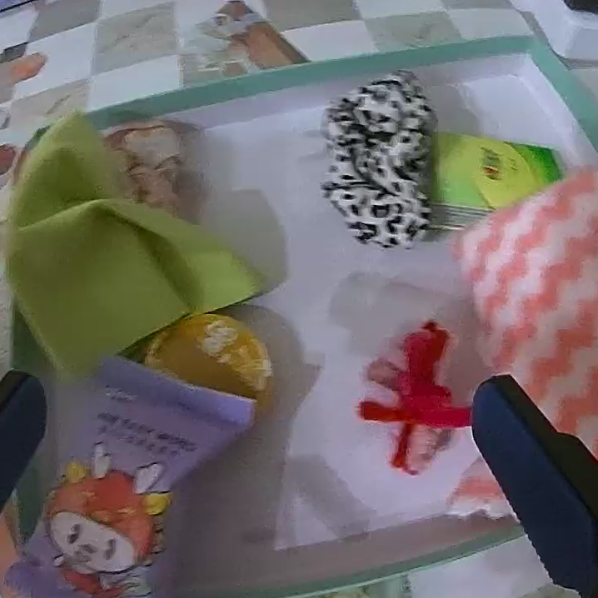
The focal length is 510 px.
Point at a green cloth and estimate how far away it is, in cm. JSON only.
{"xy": [99, 268], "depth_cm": 19.7}
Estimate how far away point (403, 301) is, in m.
0.21
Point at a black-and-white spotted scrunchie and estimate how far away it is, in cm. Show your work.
Position in the image: (376, 129)
Edge pixels: (331, 157), (428, 160)
Span in pixels = sqrt((428 - 331)**2 + (160 - 157)**2) = 97 px
Physical span ~ 4.1 cm
Distance = focal length * physical span / span in pixels = 510 * 4.1 / 97 = 21.6 cm
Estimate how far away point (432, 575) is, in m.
0.15
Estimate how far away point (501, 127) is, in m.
0.26
